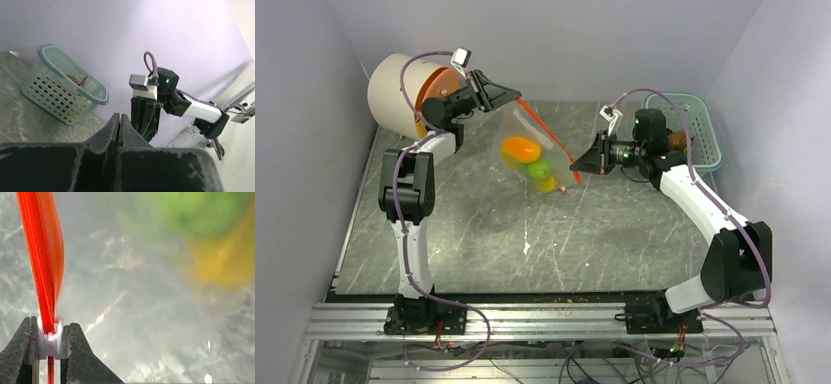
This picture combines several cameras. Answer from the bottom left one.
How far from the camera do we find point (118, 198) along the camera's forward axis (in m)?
0.426

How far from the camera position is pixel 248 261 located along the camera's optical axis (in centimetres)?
32.0

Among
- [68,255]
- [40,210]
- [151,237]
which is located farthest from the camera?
[68,255]

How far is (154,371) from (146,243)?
127mm

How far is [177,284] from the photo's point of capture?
37.2 centimetres

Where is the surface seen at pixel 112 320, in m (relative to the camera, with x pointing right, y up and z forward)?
(-0.016, -0.034, 0.399)

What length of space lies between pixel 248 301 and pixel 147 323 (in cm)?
9.5

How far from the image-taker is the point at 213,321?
348mm

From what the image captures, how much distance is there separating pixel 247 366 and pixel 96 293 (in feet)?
0.554

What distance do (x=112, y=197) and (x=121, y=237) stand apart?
5.0 cm

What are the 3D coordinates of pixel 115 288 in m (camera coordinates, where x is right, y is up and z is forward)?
(-0.013, 0.000, 0.406)

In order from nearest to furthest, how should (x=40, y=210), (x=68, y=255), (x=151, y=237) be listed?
1. (x=40, y=210)
2. (x=151, y=237)
3. (x=68, y=255)

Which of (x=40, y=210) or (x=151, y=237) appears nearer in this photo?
(x=40, y=210)

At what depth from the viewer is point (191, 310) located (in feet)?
1.182

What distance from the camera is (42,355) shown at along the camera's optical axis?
134mm

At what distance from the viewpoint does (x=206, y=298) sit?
35.5cm

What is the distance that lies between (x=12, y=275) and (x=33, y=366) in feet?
1.328

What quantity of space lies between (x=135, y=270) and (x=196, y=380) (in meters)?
0.123

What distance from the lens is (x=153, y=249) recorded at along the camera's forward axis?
0.392 meters

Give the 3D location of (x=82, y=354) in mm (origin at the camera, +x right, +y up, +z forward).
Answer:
(-13, -18, 106)

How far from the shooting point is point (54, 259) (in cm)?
13.8
